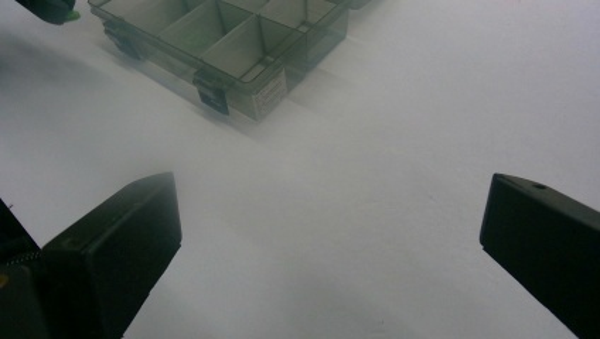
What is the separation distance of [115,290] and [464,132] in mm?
228

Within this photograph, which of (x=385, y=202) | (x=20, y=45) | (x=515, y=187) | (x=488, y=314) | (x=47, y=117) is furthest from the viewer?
(x=20, y=45)

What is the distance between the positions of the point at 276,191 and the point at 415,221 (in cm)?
9.0

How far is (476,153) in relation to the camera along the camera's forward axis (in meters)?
0.211

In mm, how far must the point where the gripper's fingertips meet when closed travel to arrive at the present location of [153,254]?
59

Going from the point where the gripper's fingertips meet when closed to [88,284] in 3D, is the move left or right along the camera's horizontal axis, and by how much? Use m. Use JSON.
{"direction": "left", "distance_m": 0.048}

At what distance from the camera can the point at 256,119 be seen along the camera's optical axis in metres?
0.228

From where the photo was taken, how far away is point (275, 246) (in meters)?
0.187

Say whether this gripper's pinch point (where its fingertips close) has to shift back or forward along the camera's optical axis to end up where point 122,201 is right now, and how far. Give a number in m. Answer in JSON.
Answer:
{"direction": "back", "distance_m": 0.038}

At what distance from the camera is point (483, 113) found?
22.8 cm

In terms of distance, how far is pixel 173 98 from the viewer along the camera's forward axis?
0.258 meters

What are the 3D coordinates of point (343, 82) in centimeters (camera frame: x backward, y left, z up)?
(-25.3, -3.6, 7.1)

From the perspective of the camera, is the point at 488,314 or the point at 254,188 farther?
the point at 254,188

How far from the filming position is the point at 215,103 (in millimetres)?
229

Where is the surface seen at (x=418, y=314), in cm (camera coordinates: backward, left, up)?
(-16.3, -6.3, -7.8)

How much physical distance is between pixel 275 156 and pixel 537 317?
0.177m

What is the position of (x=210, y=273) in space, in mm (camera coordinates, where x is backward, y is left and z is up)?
(-182, 53, -62)

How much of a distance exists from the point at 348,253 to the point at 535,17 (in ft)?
0.928

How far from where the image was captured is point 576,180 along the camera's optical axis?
19.6cm

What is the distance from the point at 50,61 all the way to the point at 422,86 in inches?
13.56

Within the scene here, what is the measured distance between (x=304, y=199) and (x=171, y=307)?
100 mm

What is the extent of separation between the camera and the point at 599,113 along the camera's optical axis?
0.724 ft

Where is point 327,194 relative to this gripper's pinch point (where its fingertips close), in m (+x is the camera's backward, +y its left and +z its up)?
(-0.090, -0.010, -0.010)

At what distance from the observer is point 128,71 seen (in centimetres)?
27.9

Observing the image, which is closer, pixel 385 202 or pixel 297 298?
pixel 297 298

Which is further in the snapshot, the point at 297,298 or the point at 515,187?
the point at 297,298

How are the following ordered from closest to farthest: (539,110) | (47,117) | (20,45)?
(539,110), (47,117), (20,45)
